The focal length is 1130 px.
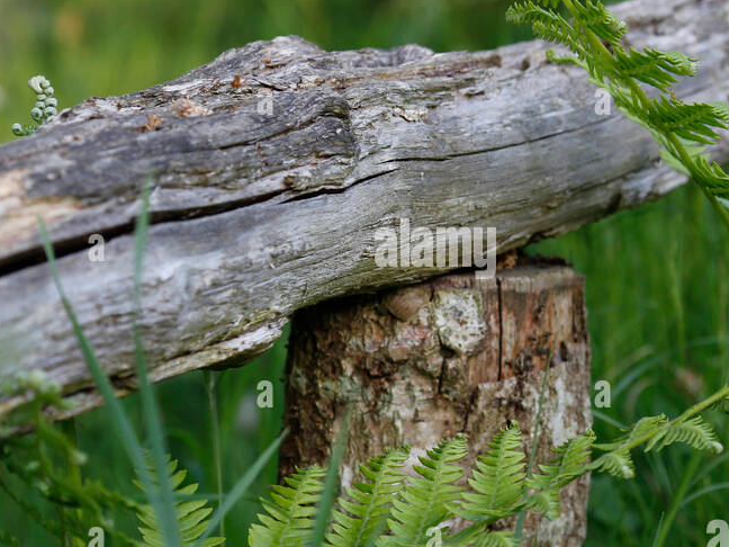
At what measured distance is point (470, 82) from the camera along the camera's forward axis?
57.1 inches

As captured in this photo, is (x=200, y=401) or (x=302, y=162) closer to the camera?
(x=302, y=162)

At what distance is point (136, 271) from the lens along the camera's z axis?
3.35ft

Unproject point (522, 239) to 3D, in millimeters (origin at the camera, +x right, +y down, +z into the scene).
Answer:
(211, -46, 1499)

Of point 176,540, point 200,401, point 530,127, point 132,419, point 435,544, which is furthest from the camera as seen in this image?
point 200,401

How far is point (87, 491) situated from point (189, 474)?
4.58ft

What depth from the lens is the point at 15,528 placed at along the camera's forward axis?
2.95 metres

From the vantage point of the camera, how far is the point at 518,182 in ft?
4.74

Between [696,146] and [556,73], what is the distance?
8.7 inches

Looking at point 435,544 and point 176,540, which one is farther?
point 435,544

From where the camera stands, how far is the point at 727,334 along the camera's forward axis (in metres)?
1.98

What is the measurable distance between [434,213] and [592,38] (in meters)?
0.28

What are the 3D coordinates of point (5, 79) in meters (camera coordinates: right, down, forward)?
(-1.67, -0.90, 5.42)

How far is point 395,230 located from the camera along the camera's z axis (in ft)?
4.39

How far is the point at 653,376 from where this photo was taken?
208 centimetres

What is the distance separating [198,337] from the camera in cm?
118

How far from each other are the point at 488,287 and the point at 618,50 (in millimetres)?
329

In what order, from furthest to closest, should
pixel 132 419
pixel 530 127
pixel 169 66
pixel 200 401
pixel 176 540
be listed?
pixel 169 66 → pixel 200 401 → pixel 132 419 → pixel 530 127 → pixel 176 540

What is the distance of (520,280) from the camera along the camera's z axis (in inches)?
56.6

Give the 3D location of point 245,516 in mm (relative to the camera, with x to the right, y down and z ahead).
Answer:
(-223, 458, 2142)

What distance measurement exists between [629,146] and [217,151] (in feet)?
2.10

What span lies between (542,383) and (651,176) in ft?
1.37

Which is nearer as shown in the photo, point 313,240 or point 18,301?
point 18,301
